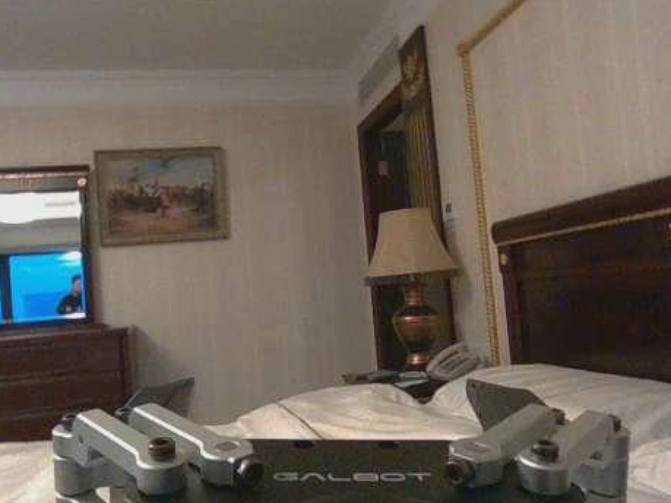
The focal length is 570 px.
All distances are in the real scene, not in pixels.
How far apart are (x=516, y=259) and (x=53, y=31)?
2.64 meters

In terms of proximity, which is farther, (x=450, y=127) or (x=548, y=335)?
(x=450, y=127)

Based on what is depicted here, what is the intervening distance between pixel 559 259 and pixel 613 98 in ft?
1.70

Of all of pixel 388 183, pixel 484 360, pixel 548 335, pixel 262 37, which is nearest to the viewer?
pixel 548 335

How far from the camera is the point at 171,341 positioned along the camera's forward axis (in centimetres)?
353.8

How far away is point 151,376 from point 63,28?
205.6cm

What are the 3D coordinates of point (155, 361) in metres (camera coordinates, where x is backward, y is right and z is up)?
(-3.500, -1.120, -0.689)

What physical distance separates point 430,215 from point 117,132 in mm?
2127

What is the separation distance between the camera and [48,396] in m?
2.88

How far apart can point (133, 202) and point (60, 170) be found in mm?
473

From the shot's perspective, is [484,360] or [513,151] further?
[484,360]

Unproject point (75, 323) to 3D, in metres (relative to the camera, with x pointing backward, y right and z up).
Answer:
(-3.355, -1.567, -0.437)

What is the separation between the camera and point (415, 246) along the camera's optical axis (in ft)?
8.23

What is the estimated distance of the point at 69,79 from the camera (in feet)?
11.55

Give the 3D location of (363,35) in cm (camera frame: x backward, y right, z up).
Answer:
(-349.3, 16.6, 130.8)

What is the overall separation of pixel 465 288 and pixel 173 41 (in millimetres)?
2175

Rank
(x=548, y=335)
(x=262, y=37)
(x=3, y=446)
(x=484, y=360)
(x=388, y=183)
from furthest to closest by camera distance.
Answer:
(x=388, y=183)
(x=262, y=37)
(x=484, y=360)
(x=548, y=335)
(x=3, y=446)

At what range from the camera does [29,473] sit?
1256 millimetres

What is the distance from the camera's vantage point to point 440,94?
2746mm

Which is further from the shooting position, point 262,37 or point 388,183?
point 388,183

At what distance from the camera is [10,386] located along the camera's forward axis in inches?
111.85

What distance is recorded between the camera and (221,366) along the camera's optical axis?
3604 mm

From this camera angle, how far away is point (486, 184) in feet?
7.83
